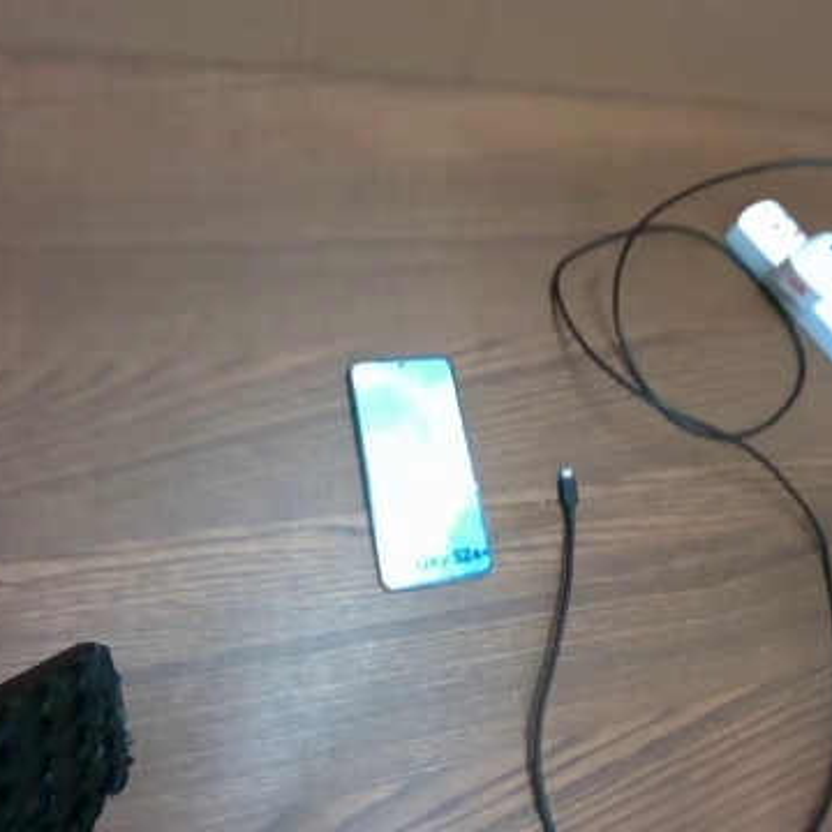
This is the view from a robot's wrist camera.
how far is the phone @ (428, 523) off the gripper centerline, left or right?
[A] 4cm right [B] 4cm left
[B]
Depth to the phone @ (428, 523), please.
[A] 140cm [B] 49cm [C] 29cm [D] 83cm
[B]
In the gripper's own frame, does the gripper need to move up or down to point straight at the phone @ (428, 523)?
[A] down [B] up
[A]
